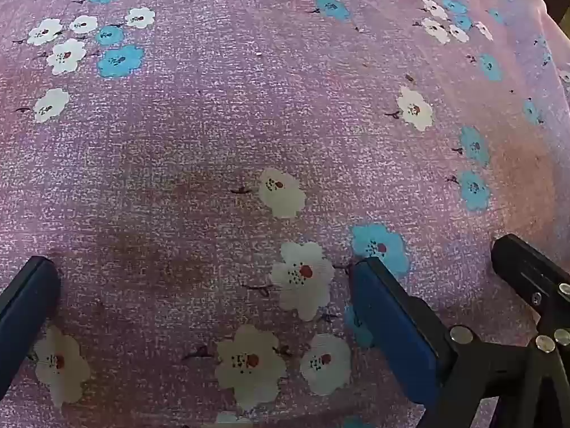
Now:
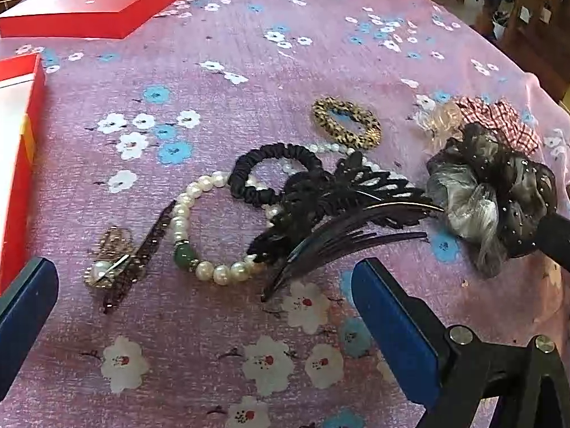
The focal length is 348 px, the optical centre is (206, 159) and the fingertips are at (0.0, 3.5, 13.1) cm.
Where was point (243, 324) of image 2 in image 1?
[215, 309]
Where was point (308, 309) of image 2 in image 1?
[307, 282]
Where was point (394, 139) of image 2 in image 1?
[402, 46]
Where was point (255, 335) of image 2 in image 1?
[233, 325]
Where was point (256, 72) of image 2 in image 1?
out of view
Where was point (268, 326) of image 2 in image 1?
[251, 309]
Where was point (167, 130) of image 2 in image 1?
[112, 33]
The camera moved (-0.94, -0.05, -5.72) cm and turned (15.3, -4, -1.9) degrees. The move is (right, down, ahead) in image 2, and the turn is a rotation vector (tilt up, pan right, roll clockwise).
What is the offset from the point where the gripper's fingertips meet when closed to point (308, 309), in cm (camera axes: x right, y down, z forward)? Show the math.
Same point in image 1: (307, 282)
Lens distortion: noticeable, but triangulation still works here
With the camera's turn undone = (307, 282) rotated by (-15.3, 4, 1.9) degrees = (345, 410)
Parallax in y = 410 - 309 = 101 px
Pixels from centre = 410 - 159 = 251 px
Depth = (focal length * move down - pixels from centre * move ahead) / parallax = (348 * (-0.05) - 251 * (-5.72)) / 101 = (-17.4 - (-1435.72)) / 101 = 1418.32 / 101 = 14.0 cm
Right of the camera ~ 4.6 cm
Down from the camera ~ 6.7 cm
From the fingertips = (right, down, depth) - fingertips = (4.6, 6.7, 14.0) - (0.0, 3.5, 13.1) = (4.6, 3.2, 0.9) cm
Between the fingers? no
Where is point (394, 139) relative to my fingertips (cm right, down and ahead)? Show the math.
Same point in image 1: (402, 46)
Lens distortion: too large to triangulate
Depth ~ 24.4 cm
Right of the camera ~ 14.7 cm
Down from the camera ~ -1.6 cm
From the fingertips = (right, down, depth) - fingertips = (14.7, -1.6, 24.4) - (0.0, 3.5, 13.1) = (14.7, -5.1, 11.3) cm
Between the fingers? no
